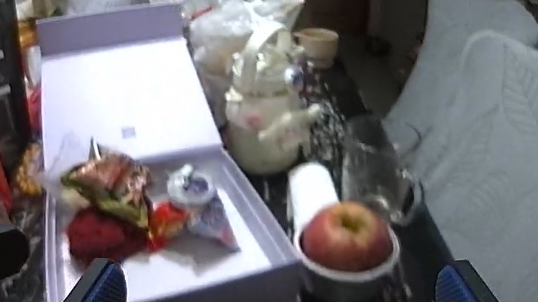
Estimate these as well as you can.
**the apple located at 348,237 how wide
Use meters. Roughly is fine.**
~0.08 meters

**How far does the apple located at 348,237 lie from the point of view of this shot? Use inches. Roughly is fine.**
~14 inches

